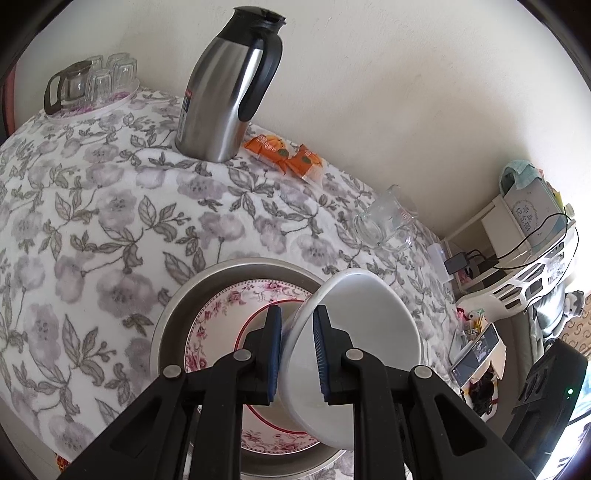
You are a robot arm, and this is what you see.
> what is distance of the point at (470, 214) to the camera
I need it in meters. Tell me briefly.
From the lens, the point at (470, 214) is about 0.615 meters away.
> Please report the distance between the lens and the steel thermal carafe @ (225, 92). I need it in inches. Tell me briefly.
The depth of the steel thermal carafe @ (225, 92) is 10.0 inches.
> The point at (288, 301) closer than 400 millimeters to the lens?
Yes
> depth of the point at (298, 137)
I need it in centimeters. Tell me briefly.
From where the picture was taken, the point at (298, 137) is about 52.4 centimeters away.
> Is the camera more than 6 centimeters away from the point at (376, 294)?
Yes
